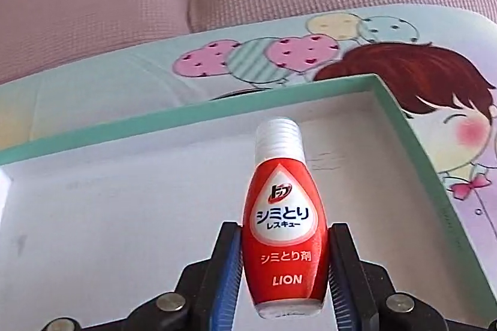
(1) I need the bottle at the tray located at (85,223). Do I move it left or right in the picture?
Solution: left
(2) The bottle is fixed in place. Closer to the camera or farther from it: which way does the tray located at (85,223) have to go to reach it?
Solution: closer
